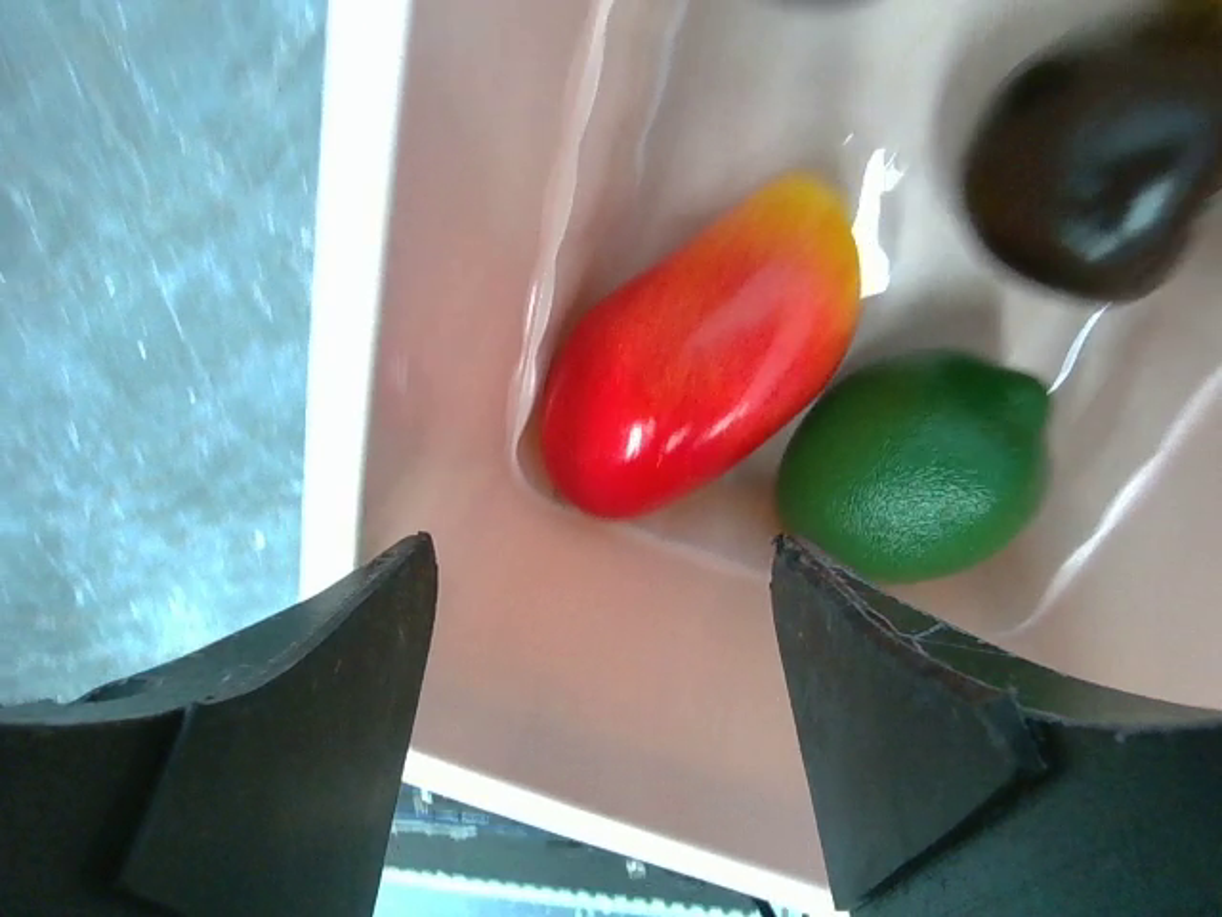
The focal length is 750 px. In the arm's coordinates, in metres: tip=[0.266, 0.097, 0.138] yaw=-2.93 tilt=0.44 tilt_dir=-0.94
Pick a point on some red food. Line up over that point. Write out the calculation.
Red food: pixel (697, 373)
Spot straight below the gripper: (648, 410)
Offset right in the image ≈ 0.013 m
Offset up in the image ≈ 0.010 m
Image right, in the arm's axes = (cos(yaw), sin(yaw)) = (cos(-2.93), sin(-2.93)) = (-0.978, -0.210)
Image up, in the arm's axes = (-sin(yaw), cos(yaw)) = (0.210, -0.978)
Move = offset right * image right + offset up * image up = 0.013 * (-0.978, -0.210) + 0.010 * (0.210, -0.978) = (-0.011, -0.013) m
New position = tip + move = (0.266, 0.097) + (-0.011, -0.013) = (0.255, 0.084) m
Length of the move = sqrt((-0.011)^2 + (-0.013)^2) = 0.017 m
Lined up to begin with (within 0.02 m)? 0.017 < 0.02, so yes
